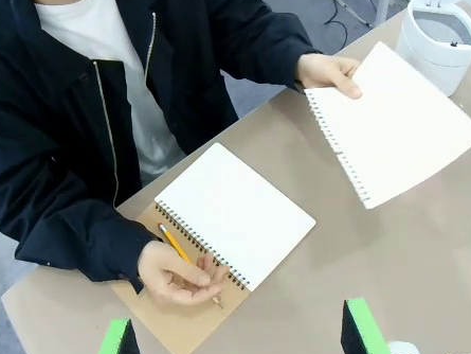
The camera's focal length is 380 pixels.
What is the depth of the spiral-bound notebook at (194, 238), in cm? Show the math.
Physical size ≈ 20.8 cm
Opposite edges: (155, 199), (250, 294)
Size in pixels = √((250 − 155)² + (294 − 199)²) = 134 px
Distance = focal length × physical size ÷ size in pixels = 380 × 20.8 ÷ 134 = 59.0 cm
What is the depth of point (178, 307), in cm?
53.0
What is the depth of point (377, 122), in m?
0.45
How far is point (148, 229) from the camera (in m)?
0.58
